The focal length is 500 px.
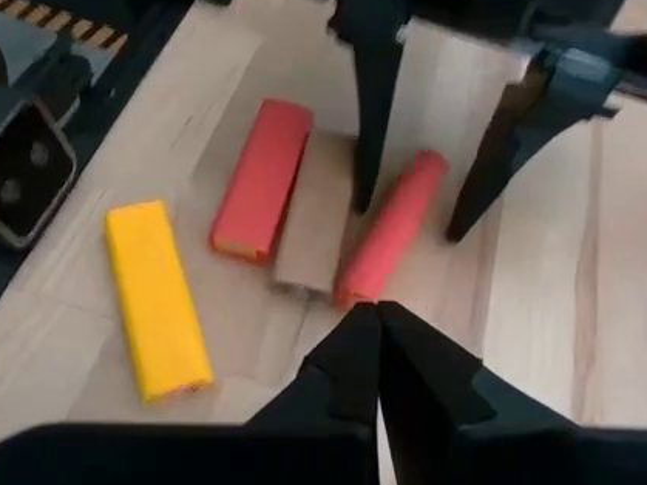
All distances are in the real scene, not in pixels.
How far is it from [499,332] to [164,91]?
18.7cm

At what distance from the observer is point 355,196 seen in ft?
0.703

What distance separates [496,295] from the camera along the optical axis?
20.9 cm

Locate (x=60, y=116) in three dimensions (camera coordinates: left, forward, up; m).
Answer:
(0.104, 0.198, 0.050)

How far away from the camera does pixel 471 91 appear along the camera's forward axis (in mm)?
261

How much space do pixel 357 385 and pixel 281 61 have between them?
221 mm

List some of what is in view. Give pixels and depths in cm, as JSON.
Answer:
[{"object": "tan block", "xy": [309, 230], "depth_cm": 20.1}, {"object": "yellow block", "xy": [158, 298], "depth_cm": 17.8}]

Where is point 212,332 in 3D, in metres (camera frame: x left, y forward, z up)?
(0.042, 0.190, -0.034)

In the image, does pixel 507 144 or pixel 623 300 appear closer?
pixel 507 144

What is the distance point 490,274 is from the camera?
0.701 ft

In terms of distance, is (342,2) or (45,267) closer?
(342,2)

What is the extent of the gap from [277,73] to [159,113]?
6.2 cm

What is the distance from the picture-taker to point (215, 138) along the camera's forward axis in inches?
9.05

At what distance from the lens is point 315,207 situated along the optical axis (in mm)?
207

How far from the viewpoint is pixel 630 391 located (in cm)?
19.7

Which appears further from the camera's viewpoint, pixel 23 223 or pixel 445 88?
pixel 445 88

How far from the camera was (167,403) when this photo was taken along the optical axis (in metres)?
0.177

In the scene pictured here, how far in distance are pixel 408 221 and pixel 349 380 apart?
5.69 inches
